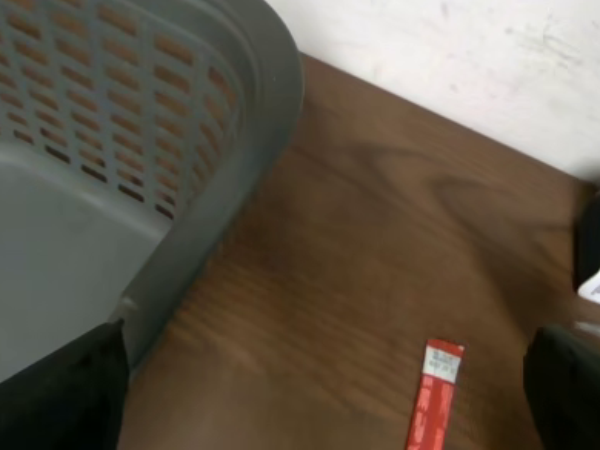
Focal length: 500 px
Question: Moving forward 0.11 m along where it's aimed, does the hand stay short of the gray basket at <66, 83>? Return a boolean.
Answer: True

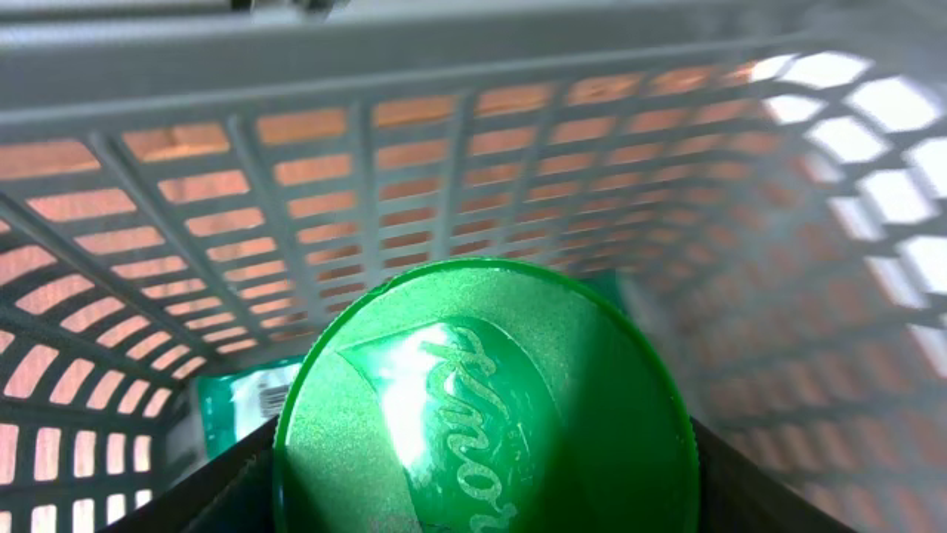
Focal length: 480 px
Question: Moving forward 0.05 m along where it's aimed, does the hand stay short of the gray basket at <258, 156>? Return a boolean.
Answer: True

